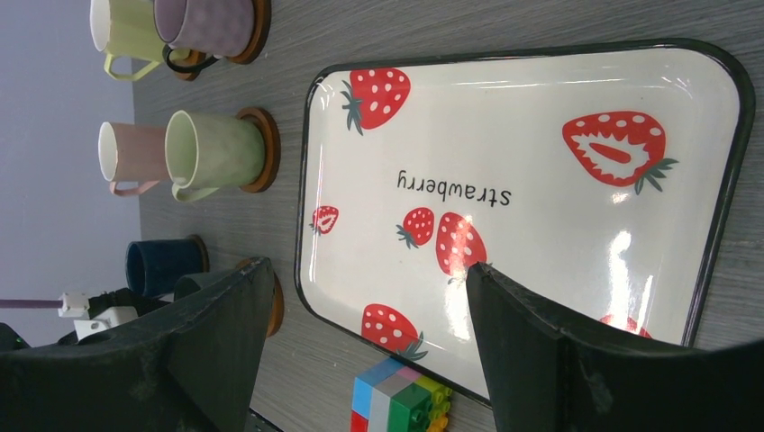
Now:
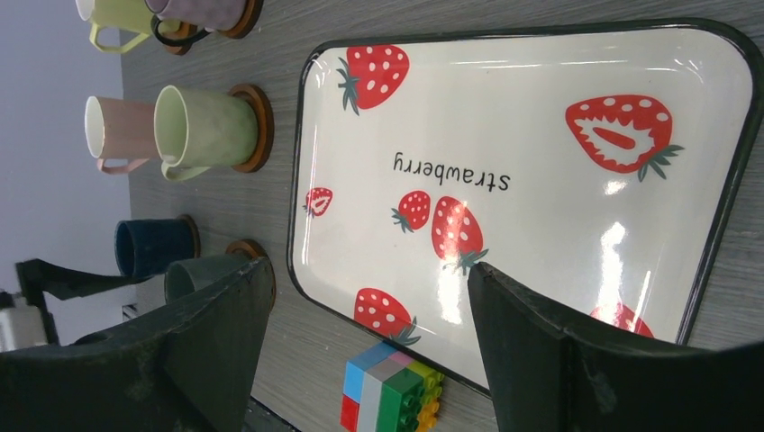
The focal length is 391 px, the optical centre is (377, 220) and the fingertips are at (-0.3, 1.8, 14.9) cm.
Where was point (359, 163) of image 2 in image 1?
[364, 181]
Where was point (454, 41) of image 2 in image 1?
[453, 63]
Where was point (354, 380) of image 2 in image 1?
[363, 396]
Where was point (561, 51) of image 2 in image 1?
[556, 71]
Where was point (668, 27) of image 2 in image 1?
[656, 47]
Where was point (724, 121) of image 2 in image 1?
[715, 134]
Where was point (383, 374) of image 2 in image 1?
[391, 390]
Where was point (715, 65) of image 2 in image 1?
[702, 82]
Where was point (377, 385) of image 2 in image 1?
[386, 401]
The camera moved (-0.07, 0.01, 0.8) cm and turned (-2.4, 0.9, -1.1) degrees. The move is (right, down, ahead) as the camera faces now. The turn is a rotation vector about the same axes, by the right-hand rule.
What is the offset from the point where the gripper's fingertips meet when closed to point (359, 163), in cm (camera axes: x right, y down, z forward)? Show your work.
In image 1: (364, 181)
Lens distortion: small
Corrected for the turn = (364, 181) rotated by (2.4, -0.9, 1.1) degrees = (359, 164)
Shift in y = 164 − 163 = 1 px, too small to triangulate
Depth ≈ 37.7 cm
Right of the camera = (x − centre x) × depth / focal length = (359 − 377) × 37.7 / 391 = -1.7 cm
Down from the camera = (y − centre y) × depth / focal length = (163 − 220) × 37.7 / 391 = -5.5 cm
Offset = (right, down, depth) − fingertips = (-1.7, -5.5, 37.7) − (-0.3, 1.8, 14.9) = (-1.4, -7.3, 22.8) cm
Between the fingers? no
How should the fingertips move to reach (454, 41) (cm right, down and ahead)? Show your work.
In image 1: (453, 63)
Lens distortion: small
Corrected for the turn = (453, 63) rotated by (2.4, -0.9, 1.1) degrees = (451, 46)
Shift in y = 46 − 41 = 5 px, too small to triangulate
Depth ≈ 29.5 cm
Right of the camera = (x − centre x) × depth / focal length = (454 − 377) × 29.5 / 391 = 5.8 cm
Down from the camera = (y − centre y) × depth / focal length = (41 − 220) × 29.5 / 391 = -13.5 cm
Offset = (right, down, depth) − fingertips = (5.8, -13.5, 29.5) − (-0.3, 1.8, 14.9) = (6.1, -15.3, 14.6) cm
Between the fingers? no
